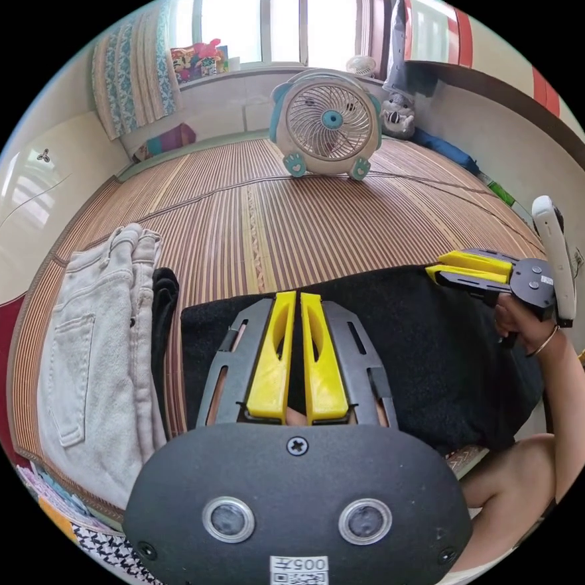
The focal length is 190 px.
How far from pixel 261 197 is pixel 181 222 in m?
0.22

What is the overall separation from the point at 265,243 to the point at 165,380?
0.29 m

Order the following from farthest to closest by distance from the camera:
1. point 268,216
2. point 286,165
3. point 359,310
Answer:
point 286,165, point 268,216, point 359,310

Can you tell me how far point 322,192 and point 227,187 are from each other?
0.932 feet

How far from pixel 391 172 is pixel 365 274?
1.956 ft

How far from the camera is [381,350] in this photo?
22.4 cm

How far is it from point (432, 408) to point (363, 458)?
23.8 cm

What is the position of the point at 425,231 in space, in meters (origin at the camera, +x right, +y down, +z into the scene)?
(0.323, -0.157, 0.376)

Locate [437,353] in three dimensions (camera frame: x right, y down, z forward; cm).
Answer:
(21.5, 8.7, 21.6)

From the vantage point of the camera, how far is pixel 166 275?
0.26 metres

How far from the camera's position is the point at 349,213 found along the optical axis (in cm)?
40.4

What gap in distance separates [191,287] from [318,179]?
18.71 inches

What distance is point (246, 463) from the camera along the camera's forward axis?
4.0cm

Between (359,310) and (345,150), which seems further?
(345,150)

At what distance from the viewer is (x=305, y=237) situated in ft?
1.16

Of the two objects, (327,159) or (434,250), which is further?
(327,159)

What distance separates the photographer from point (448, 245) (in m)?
0.35

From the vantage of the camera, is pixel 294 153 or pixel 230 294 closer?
pixel 230 294

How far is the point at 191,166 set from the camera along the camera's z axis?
71.5cm

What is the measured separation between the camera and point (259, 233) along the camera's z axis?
0.36 meters

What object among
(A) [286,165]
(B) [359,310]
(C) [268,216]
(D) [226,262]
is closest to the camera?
(B) [359,310]

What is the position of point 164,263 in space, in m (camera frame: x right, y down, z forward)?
(-0.270, -0.064, 0.341)

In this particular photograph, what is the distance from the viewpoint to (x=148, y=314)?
17.8cm
